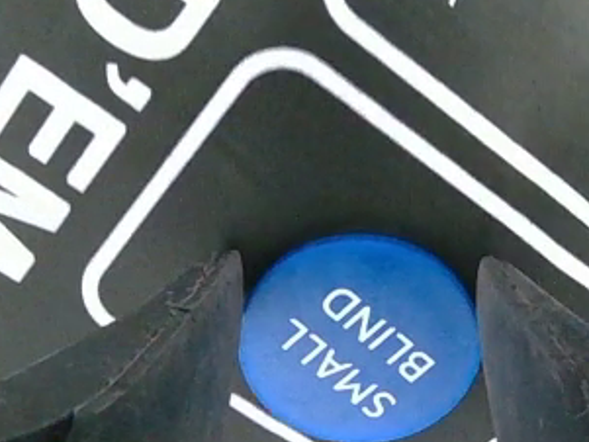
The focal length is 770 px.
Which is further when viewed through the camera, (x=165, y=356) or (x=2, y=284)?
(x=2, y=284)

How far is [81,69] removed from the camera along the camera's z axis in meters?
0.138

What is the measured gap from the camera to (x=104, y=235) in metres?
0.153

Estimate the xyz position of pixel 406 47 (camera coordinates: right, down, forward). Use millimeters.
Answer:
(19, -30, 130)

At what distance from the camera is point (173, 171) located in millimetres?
145

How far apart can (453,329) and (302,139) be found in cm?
4.7

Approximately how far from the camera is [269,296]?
150 mm

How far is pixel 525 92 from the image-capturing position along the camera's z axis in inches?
5.19

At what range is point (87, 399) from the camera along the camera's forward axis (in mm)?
83

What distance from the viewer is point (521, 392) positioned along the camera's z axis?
10.2 cm

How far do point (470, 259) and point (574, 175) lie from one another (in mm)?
26

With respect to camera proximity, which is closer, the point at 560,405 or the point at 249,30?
the point at 560,405

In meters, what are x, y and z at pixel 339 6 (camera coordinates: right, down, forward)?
(0.008, -0.036, 0.128)

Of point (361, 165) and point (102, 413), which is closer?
point (102, 413)

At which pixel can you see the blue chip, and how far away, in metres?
(359, 339), 0.151 metres

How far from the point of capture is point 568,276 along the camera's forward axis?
0.483ft

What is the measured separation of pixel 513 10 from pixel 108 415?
91mm
